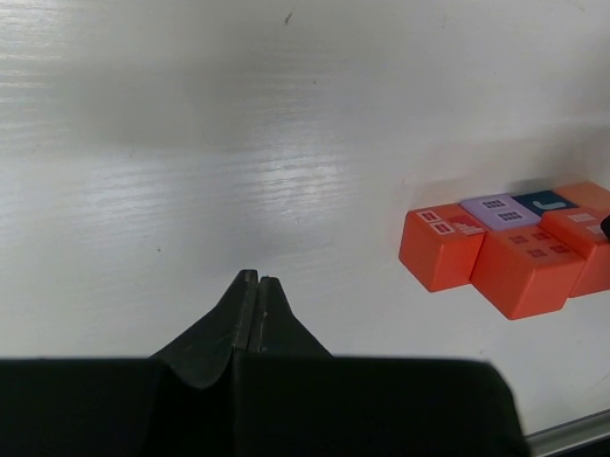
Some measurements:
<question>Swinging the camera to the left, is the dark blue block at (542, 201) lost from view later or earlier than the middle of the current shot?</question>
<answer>earlier</answer>
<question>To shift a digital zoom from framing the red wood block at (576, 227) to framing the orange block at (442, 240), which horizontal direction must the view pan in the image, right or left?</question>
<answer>left</answer>
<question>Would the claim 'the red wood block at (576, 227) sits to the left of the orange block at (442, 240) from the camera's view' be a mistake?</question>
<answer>yes</answer>
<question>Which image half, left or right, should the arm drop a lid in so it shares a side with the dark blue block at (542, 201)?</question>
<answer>right</answer>
